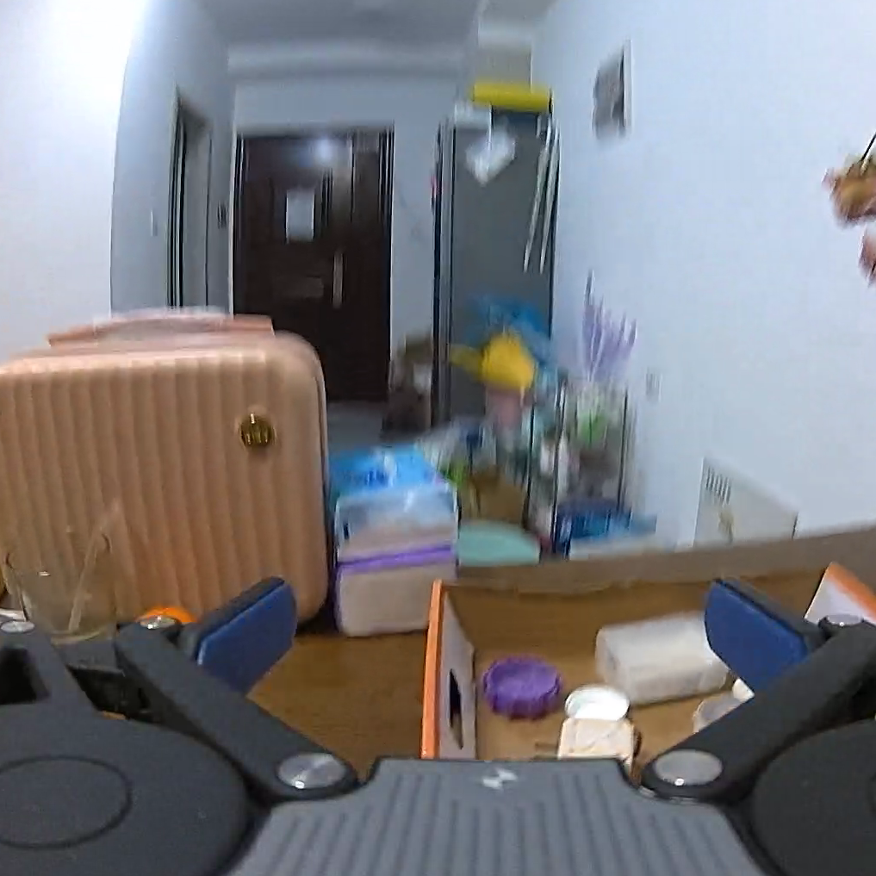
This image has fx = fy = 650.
**Which side of centre would the pink ribbed case seen at (144,438) appear on in a copy of this photo wrongly mirrored left-to-right once, right or left?**
right

**Which side of the image is free of the pink ribbed case seen at (144,438), right or left?**
right

